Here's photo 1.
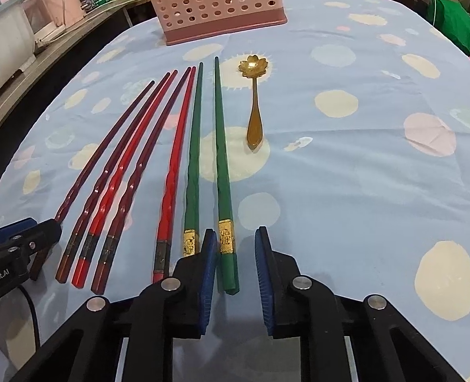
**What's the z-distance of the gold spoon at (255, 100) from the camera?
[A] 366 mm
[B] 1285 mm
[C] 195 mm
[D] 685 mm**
[C]

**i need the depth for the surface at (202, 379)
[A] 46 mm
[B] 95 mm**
[B]

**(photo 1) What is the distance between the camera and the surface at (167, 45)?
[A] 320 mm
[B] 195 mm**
[A]

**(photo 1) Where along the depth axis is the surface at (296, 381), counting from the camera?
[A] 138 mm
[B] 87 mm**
[B]

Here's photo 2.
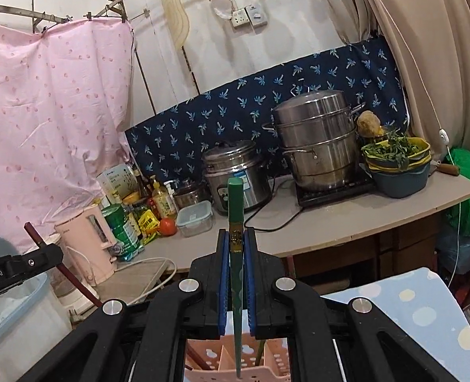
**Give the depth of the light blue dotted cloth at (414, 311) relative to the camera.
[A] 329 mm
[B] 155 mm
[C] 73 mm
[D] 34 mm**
[A]

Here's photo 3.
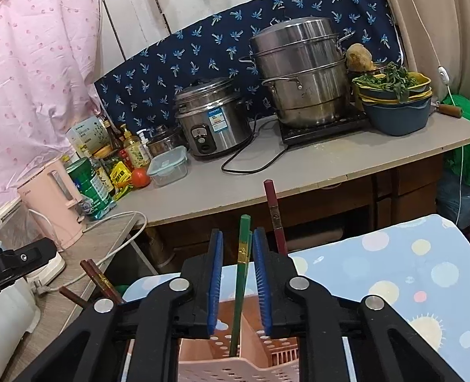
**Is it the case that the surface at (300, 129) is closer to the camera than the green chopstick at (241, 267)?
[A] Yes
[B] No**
[B]

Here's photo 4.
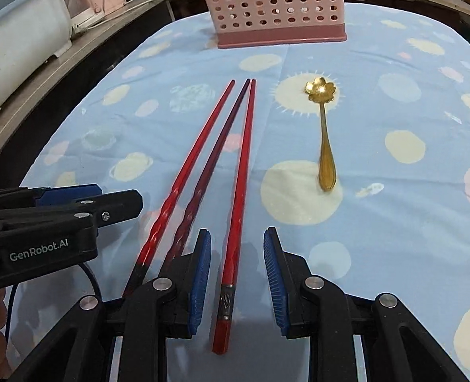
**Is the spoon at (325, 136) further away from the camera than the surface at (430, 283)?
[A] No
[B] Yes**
[B]

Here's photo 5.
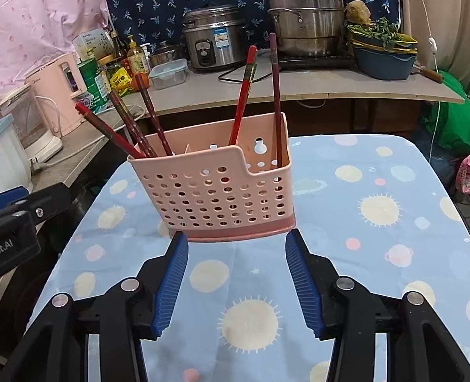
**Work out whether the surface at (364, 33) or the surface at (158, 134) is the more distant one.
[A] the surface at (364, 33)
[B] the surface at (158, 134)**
[A]

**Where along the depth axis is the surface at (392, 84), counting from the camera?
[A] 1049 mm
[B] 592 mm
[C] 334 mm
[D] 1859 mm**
[B]

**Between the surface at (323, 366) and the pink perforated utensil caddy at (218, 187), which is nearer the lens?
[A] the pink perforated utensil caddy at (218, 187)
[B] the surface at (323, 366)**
[B]

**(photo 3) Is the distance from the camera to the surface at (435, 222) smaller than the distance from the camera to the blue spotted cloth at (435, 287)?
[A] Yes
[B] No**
[B]

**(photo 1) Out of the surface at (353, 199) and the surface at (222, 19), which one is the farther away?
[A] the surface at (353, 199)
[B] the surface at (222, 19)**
[B]

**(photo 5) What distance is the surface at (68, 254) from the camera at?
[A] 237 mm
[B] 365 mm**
[B]

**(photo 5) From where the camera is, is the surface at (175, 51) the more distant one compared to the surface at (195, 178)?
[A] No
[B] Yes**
[B]

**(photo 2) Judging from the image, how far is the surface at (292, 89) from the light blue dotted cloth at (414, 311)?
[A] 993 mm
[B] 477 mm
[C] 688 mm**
[A]

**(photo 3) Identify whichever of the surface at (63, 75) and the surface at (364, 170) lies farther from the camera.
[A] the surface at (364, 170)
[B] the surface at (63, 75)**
[B]

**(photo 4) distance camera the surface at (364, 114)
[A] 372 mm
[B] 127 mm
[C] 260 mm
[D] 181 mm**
[D]

